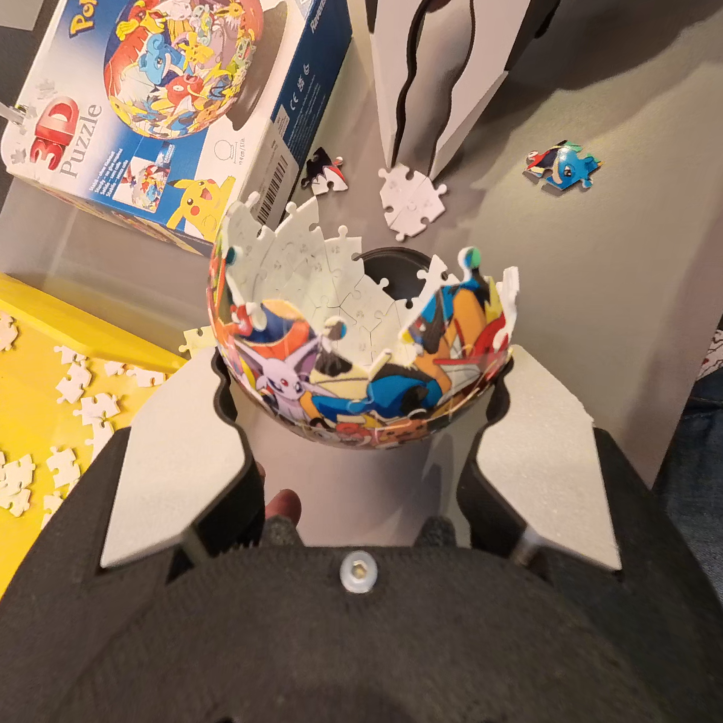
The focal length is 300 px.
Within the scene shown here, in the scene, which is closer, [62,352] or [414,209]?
[414,209]

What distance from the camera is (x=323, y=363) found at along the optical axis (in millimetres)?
77

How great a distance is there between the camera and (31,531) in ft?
0.836

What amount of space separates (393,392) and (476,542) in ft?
0.499

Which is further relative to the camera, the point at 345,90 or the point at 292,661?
the point at 345,90

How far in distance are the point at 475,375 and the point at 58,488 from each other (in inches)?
13.59

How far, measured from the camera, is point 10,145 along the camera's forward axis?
11.55 inches

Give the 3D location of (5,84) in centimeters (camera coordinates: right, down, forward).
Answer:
(-36.0, -28.1, 30.7)

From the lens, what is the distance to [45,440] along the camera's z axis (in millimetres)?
260

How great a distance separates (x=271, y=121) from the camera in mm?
184

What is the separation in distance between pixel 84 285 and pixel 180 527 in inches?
12.23

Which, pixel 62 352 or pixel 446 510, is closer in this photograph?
pixel 446 510

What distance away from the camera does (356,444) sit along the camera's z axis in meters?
0.098

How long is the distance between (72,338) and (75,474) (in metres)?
0.186

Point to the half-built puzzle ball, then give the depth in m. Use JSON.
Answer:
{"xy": [363, 375], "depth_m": 0.077}

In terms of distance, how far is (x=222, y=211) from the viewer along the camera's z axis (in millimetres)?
185

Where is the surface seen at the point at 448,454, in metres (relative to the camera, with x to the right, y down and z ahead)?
(0.055, 0.059, 0.192)

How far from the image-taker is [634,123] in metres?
0.182

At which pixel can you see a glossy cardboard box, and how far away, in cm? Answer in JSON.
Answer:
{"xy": [164, 98], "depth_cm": 19.8}
